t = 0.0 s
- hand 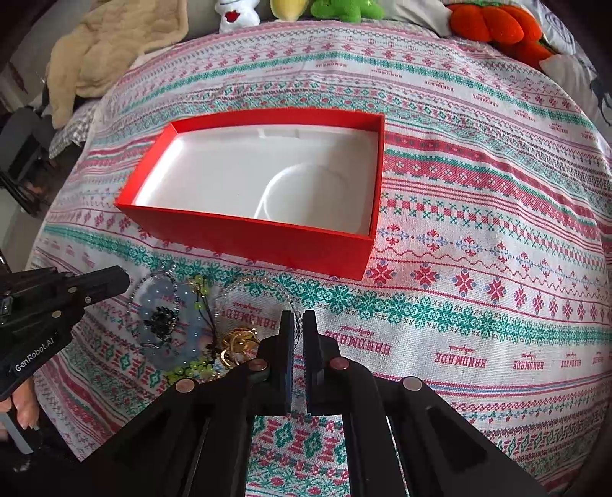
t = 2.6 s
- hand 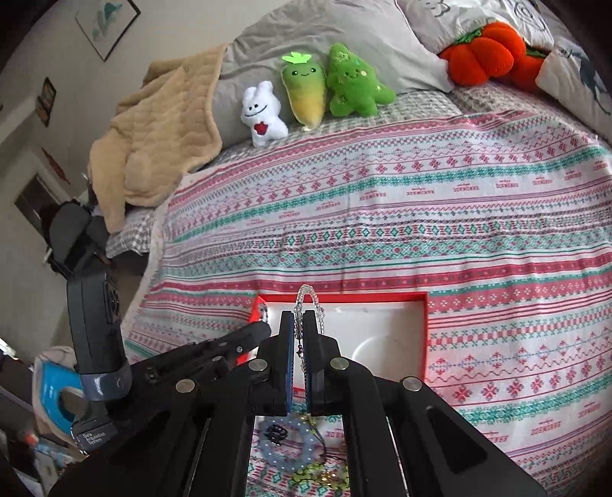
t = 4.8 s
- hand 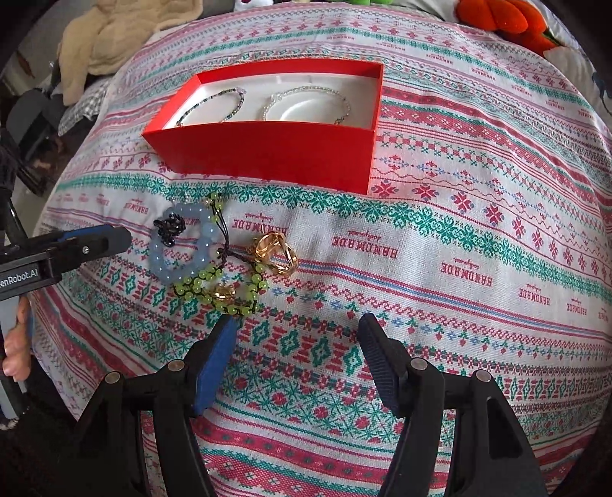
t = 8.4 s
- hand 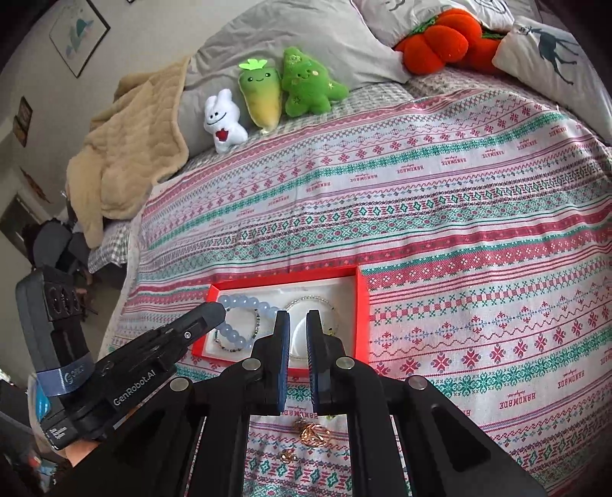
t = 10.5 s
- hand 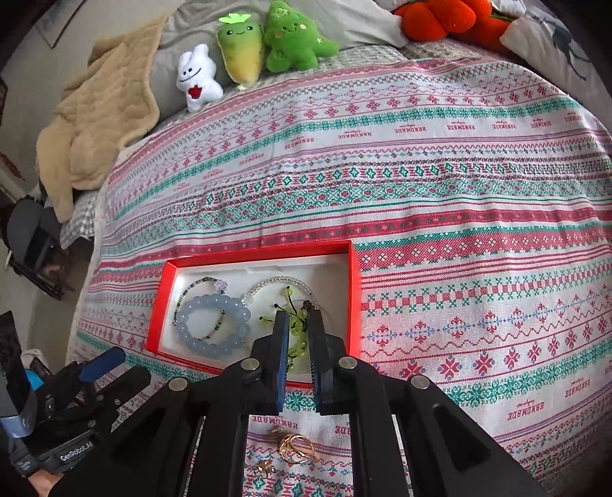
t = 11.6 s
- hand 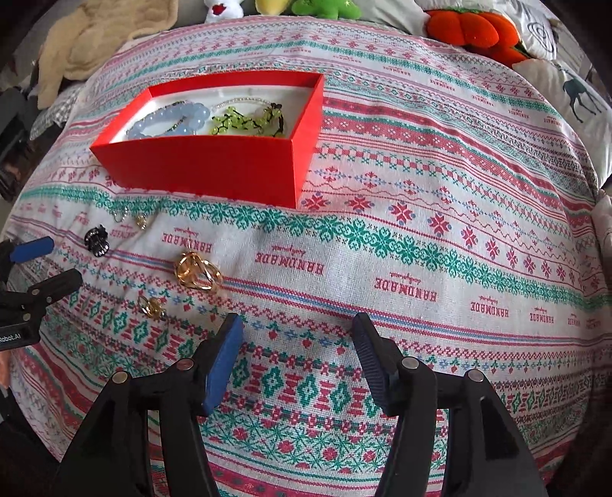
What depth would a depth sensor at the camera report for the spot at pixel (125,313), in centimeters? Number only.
12.3
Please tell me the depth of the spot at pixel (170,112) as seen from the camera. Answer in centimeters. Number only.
15.1
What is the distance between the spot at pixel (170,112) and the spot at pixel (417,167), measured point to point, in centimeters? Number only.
21.4
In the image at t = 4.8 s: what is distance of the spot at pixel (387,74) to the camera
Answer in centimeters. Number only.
17.9
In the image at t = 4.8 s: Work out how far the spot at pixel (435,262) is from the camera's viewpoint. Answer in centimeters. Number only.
12.8
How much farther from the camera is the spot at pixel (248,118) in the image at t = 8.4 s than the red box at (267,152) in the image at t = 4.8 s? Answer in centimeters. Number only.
43.9
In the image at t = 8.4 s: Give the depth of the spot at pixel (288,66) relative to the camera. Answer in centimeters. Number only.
45.0
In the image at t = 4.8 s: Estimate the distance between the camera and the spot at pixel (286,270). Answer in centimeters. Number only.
14.6
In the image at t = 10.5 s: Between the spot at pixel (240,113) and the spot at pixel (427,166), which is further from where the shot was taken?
spot at pixel (240,113)
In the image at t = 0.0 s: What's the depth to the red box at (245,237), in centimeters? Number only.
12.5
